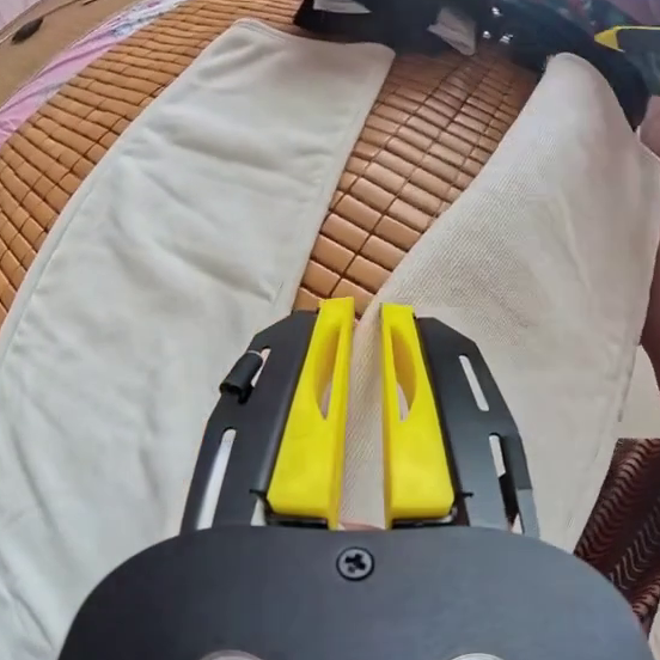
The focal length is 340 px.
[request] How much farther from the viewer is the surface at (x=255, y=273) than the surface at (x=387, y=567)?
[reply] 247 mm
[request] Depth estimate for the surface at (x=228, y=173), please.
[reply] 318 mm
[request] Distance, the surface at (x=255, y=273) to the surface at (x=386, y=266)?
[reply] 117 mm
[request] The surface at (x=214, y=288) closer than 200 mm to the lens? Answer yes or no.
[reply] no
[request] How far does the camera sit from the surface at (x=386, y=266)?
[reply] 287 mm
